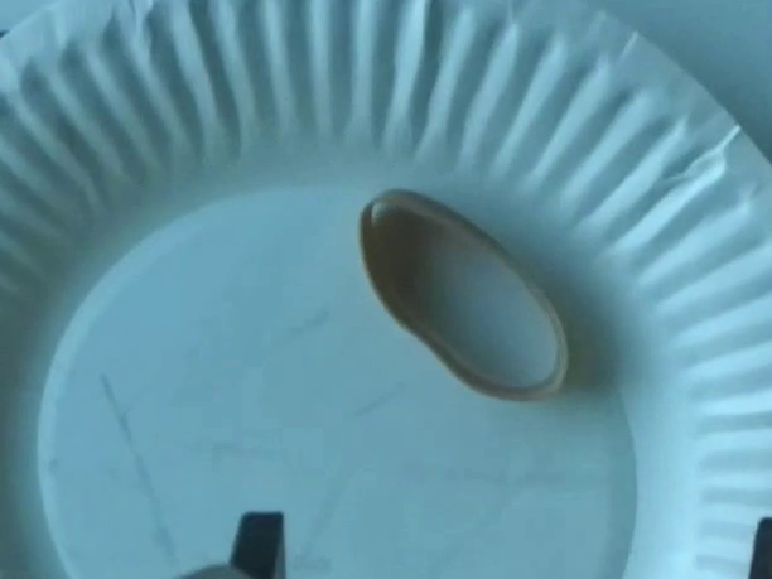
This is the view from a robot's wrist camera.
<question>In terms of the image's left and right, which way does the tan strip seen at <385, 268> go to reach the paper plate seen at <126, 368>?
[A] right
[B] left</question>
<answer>B</answer>
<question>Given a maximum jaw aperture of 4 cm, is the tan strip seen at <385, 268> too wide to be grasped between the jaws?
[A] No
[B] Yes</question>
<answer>A</answer>
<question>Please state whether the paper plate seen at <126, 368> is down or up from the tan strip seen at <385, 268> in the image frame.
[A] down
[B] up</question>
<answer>A</answer>
